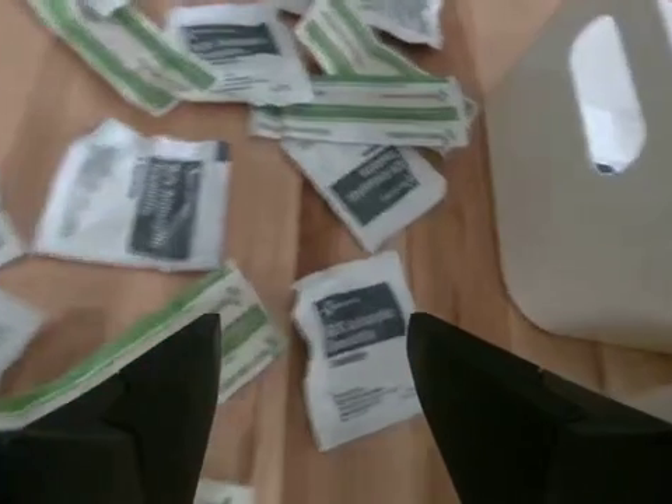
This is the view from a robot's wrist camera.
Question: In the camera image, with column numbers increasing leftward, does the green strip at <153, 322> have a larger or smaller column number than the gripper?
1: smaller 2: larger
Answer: 2: larger

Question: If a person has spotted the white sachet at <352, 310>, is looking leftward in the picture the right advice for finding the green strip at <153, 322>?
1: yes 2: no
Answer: 1: yes

